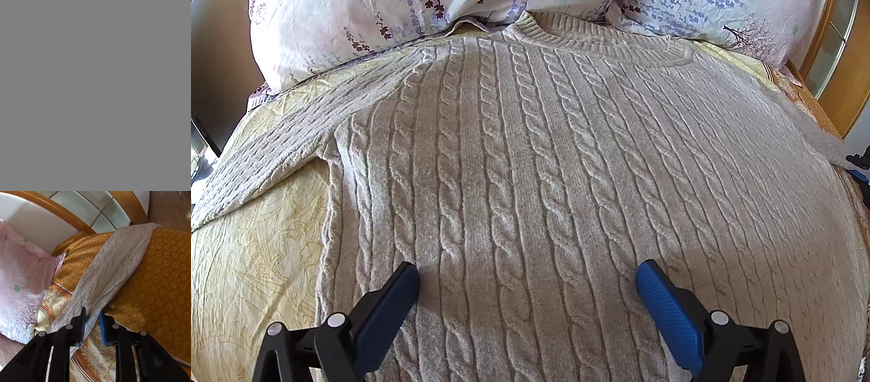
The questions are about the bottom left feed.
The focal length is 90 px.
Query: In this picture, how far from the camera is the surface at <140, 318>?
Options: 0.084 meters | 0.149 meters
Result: 0.084 meters
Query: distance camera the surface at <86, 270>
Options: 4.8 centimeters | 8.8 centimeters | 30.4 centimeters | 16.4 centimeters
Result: 16.4 centimeters
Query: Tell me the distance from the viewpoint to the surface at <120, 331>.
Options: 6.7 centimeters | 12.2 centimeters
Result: 6.7 centimeters
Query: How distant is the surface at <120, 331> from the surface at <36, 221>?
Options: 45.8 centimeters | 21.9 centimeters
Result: 45.8 centimeters
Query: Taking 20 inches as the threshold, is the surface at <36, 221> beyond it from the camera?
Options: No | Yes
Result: No
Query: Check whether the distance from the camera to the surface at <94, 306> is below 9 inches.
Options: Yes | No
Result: Yes
